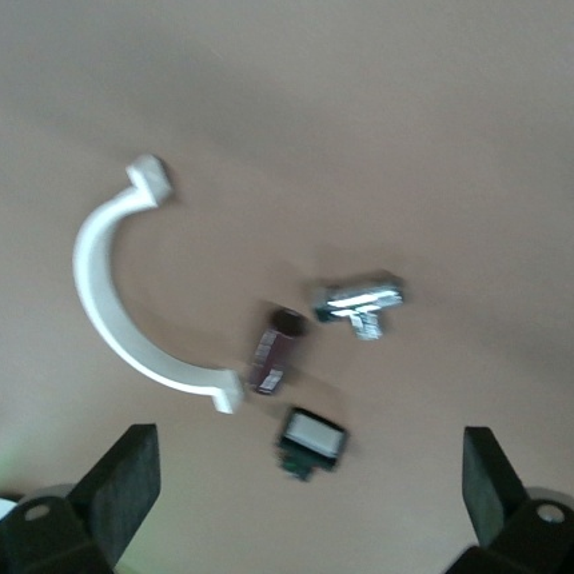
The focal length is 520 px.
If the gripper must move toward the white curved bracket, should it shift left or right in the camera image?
left
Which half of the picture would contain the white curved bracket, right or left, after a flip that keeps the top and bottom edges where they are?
right
